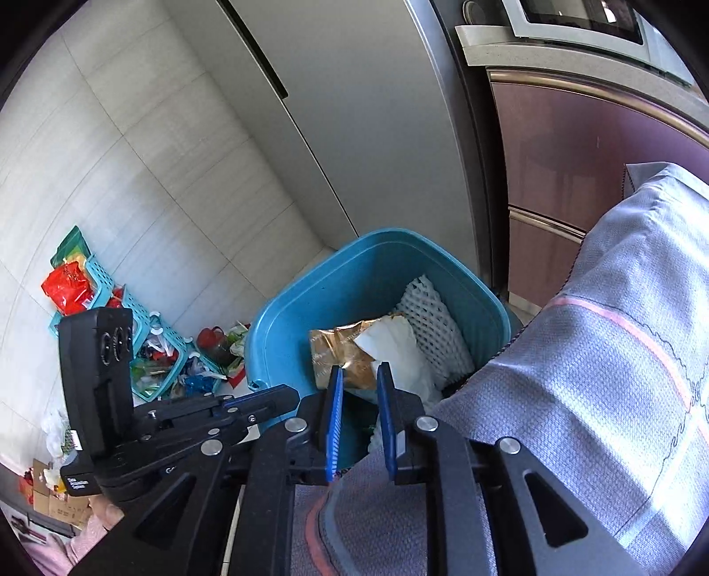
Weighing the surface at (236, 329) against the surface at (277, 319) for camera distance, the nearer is the surface at (277, 319).
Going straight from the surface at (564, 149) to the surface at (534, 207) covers 17.2cm.
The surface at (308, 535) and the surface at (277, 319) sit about 21.9cm from each other.
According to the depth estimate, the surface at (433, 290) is 25.9cm from the camera.
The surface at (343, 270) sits 28.3cm from the camera.
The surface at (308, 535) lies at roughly 8.3cm from the camera.
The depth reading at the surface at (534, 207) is 47.5cm.
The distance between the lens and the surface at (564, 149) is 31.5cm.
